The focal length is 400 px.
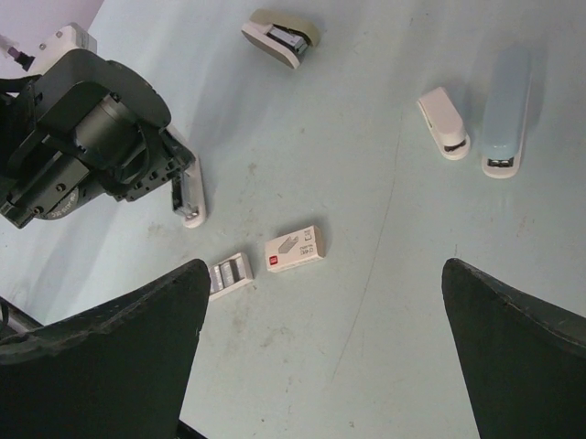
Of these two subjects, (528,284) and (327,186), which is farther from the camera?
(327,186)

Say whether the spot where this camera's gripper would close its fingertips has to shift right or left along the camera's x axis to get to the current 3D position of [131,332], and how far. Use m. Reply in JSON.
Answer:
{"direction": "left", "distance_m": 0.049}

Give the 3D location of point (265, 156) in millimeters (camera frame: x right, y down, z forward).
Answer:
(-29, -70, 447)

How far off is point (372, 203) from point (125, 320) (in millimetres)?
298

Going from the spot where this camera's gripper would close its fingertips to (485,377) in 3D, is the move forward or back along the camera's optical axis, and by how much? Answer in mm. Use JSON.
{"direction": "back", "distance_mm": 45}

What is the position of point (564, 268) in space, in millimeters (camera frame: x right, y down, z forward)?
(201, 36, 274)

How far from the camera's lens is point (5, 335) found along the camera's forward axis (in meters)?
0.550

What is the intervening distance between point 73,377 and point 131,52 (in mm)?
688

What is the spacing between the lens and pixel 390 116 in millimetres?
387

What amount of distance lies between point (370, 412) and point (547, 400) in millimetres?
264

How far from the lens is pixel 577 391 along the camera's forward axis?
64 millimetres

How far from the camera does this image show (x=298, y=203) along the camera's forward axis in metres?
0.405

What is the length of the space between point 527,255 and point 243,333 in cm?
26.3

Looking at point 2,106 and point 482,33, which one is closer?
point 2,106

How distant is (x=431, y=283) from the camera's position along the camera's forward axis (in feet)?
1.040

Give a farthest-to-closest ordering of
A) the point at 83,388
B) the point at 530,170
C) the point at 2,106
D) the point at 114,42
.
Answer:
the point at 114,42 > the point at 530,170 > the point at 2,106 > the point at 83,388

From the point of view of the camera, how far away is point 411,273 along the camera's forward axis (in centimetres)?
32.8

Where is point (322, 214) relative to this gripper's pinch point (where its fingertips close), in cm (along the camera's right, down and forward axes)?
(1.8, -2.3, 23.9)

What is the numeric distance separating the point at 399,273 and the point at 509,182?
4.65 inches

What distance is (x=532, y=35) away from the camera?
342 mm

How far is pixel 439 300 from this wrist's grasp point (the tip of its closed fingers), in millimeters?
199

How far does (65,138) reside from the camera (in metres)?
0.263

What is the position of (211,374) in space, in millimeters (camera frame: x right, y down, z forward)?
(-78, 152, 391)

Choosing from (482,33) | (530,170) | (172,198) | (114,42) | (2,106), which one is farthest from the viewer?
(114,42)

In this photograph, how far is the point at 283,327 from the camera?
0.370 metres

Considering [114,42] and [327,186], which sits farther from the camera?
[114,42]

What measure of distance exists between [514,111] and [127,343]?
298 millimetres
